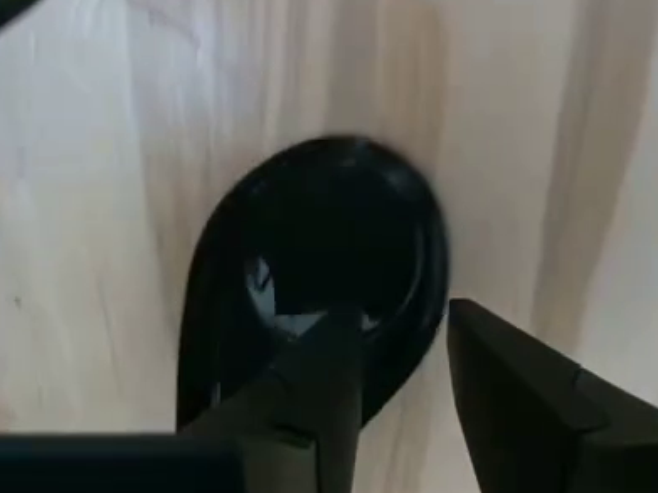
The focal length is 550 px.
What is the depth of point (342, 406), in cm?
7.4
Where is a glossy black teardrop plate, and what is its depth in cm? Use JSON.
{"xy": [323, 241], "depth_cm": 10.6}
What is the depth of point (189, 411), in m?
0.117
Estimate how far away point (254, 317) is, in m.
0.110
